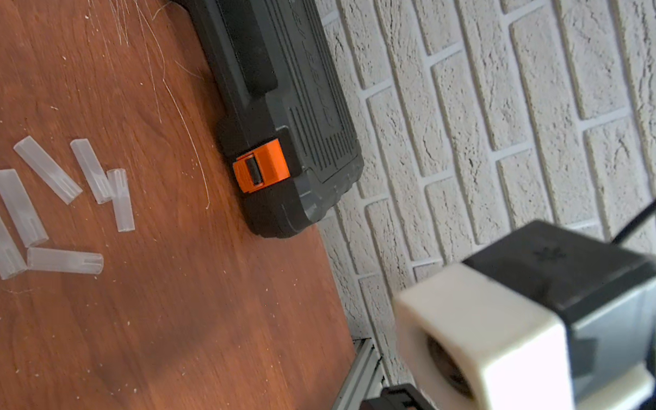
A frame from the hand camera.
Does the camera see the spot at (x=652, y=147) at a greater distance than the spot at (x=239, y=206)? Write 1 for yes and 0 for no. 1
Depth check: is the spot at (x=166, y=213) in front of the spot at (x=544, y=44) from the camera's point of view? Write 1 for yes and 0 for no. 1
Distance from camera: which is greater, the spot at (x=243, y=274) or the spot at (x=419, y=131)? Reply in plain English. The spot at (x=419, y=131) is further away.
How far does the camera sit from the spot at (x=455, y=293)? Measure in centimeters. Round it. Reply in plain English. The depth is 10cm.
